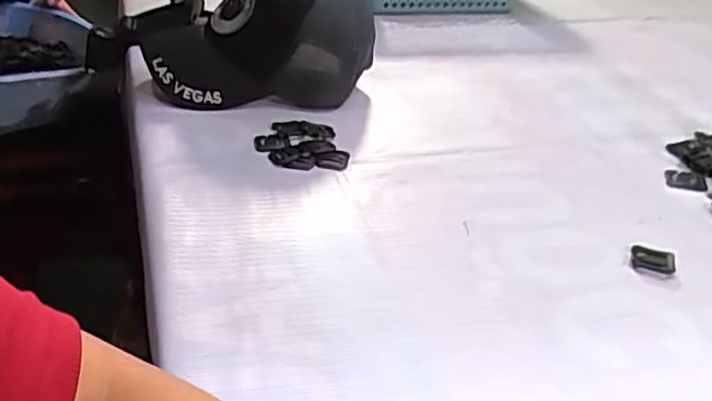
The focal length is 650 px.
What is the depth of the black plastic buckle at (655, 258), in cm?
51.3
